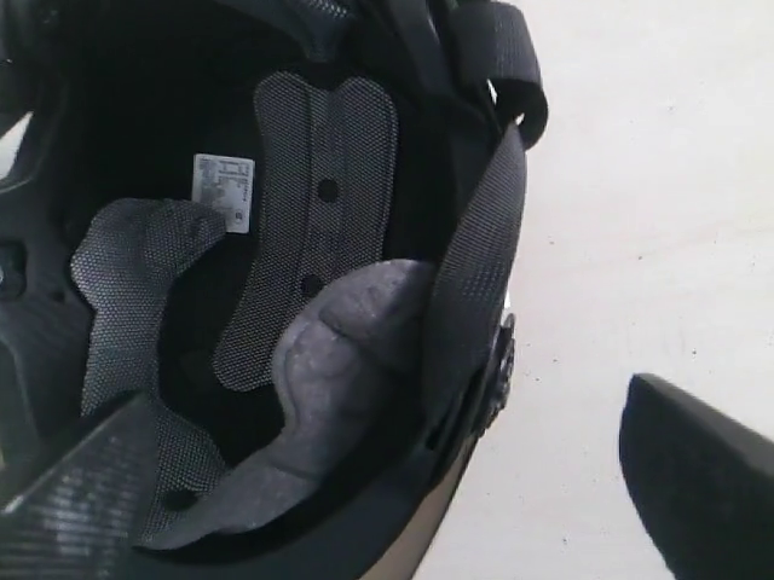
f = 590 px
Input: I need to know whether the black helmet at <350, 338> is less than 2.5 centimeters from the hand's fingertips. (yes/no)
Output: no
